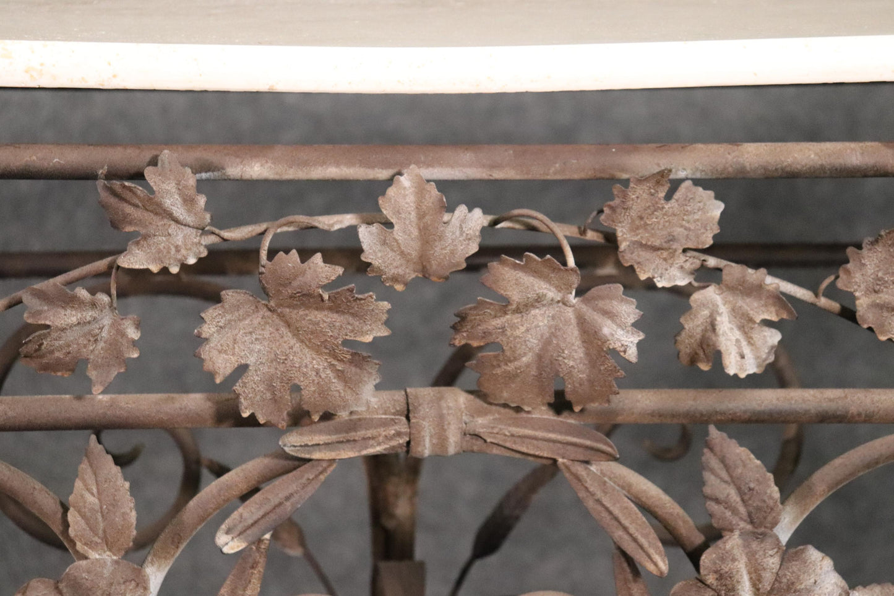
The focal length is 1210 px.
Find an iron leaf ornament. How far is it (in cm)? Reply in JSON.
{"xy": [294, 340], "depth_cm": 50.0}
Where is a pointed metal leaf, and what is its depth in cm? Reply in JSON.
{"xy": [348, 437], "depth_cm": 51.7}
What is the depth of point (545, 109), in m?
0.682
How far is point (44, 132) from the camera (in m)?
0.667
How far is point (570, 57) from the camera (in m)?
0.529
